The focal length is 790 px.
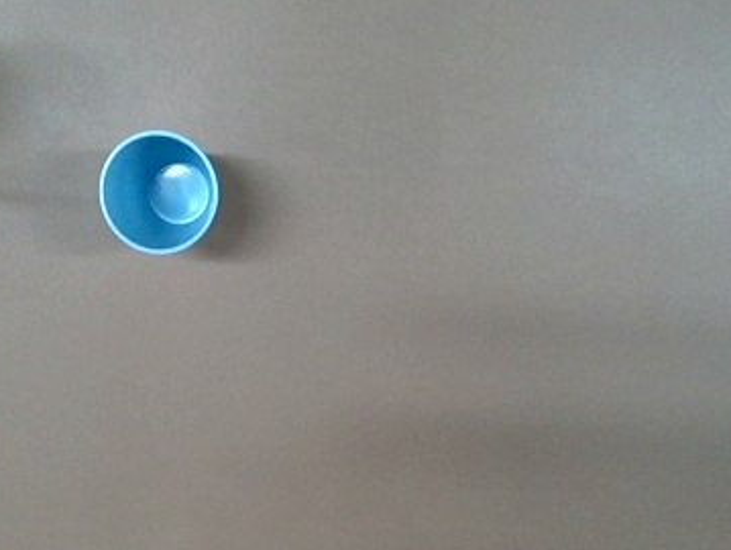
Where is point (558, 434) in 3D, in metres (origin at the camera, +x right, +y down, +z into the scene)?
(0.160, 0.134, 0.667)

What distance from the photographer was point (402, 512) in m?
0.66

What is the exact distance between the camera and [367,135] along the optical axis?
0.62 m

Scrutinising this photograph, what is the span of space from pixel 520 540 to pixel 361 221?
0.30 meters

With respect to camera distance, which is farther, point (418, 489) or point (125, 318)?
point (418, 489)

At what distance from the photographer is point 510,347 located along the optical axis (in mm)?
654

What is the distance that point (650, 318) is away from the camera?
663 mm

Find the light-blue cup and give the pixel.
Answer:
(157, 190)

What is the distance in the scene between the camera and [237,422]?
638mm

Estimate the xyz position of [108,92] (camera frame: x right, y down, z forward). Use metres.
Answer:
(-0.197, -0.139, 0.601)

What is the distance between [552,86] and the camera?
2.081 ft

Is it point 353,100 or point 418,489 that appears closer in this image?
point 353,100

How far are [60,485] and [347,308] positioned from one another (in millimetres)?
283

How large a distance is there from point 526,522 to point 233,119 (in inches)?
16.22

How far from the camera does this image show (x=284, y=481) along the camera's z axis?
647 millimetres

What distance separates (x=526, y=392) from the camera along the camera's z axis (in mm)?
660

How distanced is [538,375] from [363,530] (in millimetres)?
195
